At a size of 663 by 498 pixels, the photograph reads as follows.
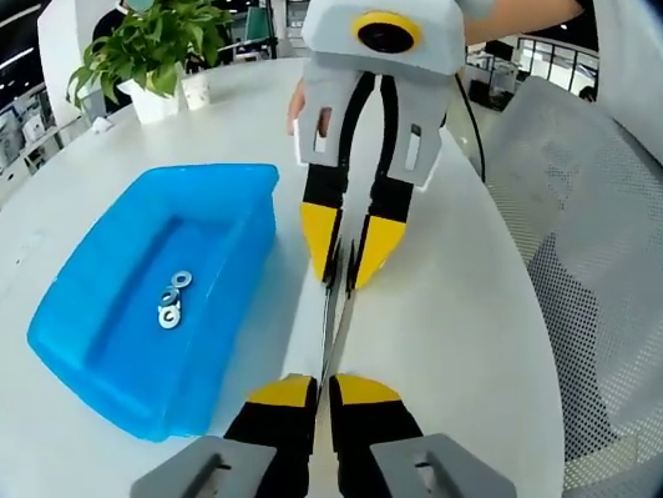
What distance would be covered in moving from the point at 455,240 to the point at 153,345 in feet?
0.757

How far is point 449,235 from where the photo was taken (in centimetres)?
20.3

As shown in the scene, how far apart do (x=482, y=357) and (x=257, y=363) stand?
13.1 centimetres

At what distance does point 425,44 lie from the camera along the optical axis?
80 mm

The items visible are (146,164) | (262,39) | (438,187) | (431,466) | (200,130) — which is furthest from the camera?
(262,39)

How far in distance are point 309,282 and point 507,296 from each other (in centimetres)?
14.5

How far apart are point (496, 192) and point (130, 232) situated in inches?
14.57

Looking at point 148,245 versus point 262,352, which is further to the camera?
point 148,245

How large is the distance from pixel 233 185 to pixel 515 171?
0.986 ft

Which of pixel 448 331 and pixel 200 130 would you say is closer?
pixel 448 331

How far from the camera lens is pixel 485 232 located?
0.683ft

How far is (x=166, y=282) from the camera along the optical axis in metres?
0.159

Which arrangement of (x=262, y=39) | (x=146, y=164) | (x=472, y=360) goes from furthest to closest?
(x=262, y=39) → (x=146, y=164) → (x=472, y=360)

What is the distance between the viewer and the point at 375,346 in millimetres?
138

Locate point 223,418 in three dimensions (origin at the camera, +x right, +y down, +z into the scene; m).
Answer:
(-0.054, 0.085, 0.104)

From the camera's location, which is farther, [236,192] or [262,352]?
[236,192]

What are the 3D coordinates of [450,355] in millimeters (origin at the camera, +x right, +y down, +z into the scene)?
(69, 60, 133)

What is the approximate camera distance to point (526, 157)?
23.4 cm

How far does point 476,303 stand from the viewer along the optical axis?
0.516 ft

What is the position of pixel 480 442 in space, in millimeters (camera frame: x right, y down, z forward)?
(81, 100, 94)

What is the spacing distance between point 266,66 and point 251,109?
2.784 ft

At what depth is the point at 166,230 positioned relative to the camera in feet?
0.645

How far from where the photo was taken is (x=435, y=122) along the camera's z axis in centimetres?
12.6
